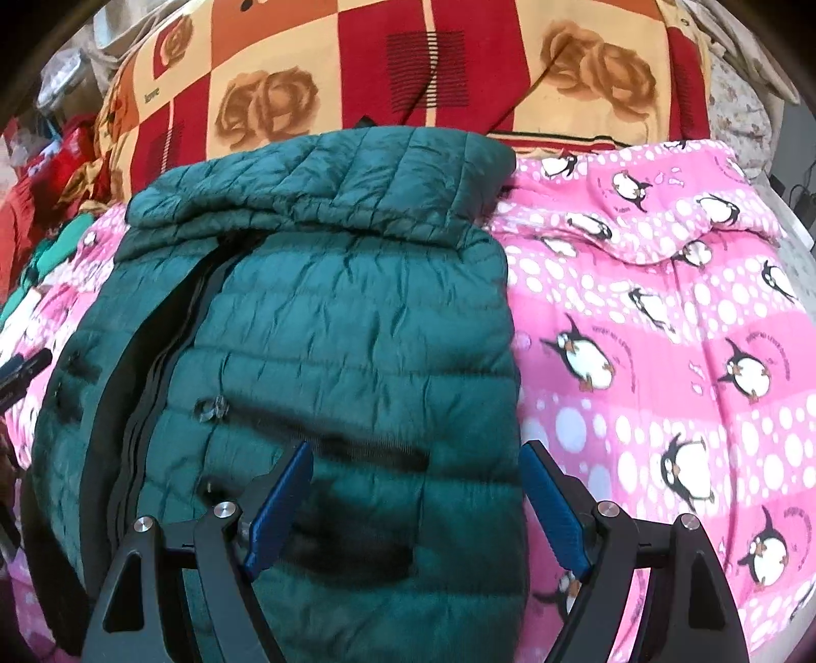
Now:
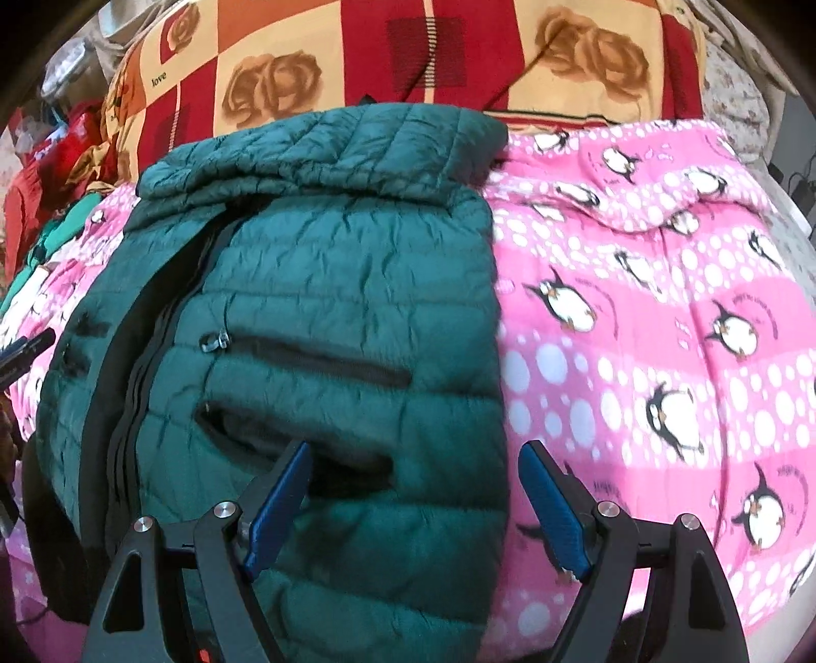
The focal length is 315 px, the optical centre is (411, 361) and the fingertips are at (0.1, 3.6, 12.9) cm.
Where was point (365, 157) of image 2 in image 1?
[367, 191]
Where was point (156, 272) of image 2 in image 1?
[147, 317]
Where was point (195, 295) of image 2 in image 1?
[187, 348]
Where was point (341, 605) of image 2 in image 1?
out of view
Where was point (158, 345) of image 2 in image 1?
[151, 402]
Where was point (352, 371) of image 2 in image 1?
[364, 455]
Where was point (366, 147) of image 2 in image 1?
[367, 179]
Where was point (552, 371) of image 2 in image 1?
[571, 438]
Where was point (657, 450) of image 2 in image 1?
[670, 505]
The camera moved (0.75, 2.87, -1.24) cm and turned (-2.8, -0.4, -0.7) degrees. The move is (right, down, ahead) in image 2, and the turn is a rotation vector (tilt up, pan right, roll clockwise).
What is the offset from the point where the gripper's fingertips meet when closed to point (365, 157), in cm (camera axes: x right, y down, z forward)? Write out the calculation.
Match in image 1: (367, 191)
Lens distortion: too large to triangulate
Estimated depth ≈ 21.6 cm
Right of the camera ≈ -3.7 cm
Down from the camera ≈ -16.7 cm
Offset = (right, down, depth) - fingertips = (-3.7, -16.7, 21.6) - (0.1, 3.6, 12.9) = (-3.8, -20.3, 8.7) cm
Between the fingers? no
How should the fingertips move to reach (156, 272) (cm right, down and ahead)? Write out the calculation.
Match in image 1: (147, 317)
Lens distortion: too large to triangulate
Estimated depth ≈ 18.1 cm
Right of the camera ≈ -20.1 cm
Down from the camera ≈ -7.0 cm
Offset = (right, down, depth) - fingertips = (-20.1, -7.0, 18.1) - (0.1, 3.6, 12.9) = (-20.2, -10.6, 5.2) cm
Between the fingers? no
